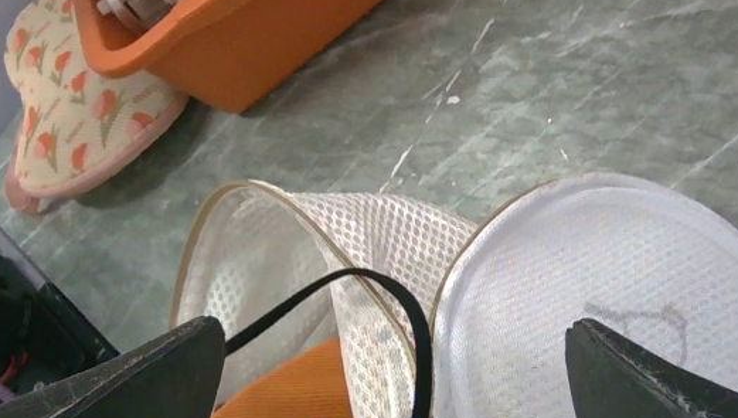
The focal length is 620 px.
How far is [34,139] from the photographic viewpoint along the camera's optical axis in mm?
533

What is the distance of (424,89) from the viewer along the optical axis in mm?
401

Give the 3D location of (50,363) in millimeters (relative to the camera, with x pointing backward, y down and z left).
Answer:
(-458, 113, 232)

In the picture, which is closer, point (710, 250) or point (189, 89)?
point (710, 250)

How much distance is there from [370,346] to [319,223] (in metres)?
0.049

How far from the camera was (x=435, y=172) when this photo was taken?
0.364 m

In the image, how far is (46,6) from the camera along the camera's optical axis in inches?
24.82

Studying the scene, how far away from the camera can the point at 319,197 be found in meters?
0.246

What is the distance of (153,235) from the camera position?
1.569 ft

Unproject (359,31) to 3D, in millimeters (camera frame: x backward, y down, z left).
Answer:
(-459, -128, 6)

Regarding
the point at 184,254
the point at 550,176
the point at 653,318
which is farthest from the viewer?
the point at 550,176

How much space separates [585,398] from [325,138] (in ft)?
1.064

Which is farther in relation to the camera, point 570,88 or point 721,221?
point 570,88

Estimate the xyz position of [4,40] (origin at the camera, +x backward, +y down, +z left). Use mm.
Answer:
(-698, -178, 387)

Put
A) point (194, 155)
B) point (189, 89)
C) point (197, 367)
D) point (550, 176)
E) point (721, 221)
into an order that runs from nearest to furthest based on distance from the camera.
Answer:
point (197, 367), point (721, 221), point (550, 176), point (189, 89), point (194, 155)

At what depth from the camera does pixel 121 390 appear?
3.93 inches

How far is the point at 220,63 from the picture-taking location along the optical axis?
426 millimetres

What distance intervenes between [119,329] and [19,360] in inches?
3.49

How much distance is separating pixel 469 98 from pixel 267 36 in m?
0.144

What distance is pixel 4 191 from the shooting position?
63.3cm

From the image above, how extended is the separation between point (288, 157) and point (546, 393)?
287 millimetres

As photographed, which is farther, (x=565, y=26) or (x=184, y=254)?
(x=565, y=26)

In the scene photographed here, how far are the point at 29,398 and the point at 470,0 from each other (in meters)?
0.379
